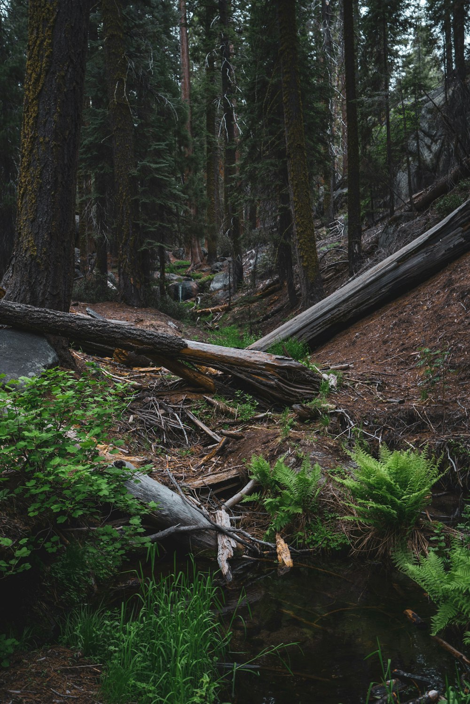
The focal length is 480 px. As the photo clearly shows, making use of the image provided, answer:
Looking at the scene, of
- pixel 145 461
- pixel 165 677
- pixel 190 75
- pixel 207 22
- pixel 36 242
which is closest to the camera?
pixel 165 677

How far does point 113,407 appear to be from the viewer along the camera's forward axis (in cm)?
359

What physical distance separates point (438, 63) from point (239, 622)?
1666 cm

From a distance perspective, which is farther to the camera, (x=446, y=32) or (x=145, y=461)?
(x=446, y=32)

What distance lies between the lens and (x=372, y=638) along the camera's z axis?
329cm

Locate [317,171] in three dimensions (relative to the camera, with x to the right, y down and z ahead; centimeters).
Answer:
(254, -559, 1477)

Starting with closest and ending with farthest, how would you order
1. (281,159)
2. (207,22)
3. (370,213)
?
(281,159), (370,213), (207,22)

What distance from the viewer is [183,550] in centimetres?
442

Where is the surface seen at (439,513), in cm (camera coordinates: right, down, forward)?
(207, 164, 485)

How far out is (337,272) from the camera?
591 inches

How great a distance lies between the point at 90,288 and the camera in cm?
1503

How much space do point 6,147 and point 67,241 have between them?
42.5 ft

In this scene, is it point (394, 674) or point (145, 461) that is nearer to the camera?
point (394, 674)

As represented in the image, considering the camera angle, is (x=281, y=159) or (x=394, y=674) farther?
(x=281, y=159)

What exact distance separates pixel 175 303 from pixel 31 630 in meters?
13.8

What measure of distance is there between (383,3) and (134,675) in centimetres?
1680

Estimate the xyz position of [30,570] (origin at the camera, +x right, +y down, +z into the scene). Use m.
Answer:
(-1.39, 1.49, 3.25)

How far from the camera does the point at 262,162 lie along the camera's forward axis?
13.3 metres

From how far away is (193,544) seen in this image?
438cm

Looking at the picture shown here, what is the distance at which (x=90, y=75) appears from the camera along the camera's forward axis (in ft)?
52.0

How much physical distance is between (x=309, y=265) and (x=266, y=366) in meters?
5.17

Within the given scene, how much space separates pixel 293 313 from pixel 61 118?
9.24m

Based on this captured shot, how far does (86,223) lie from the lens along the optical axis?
738 inches
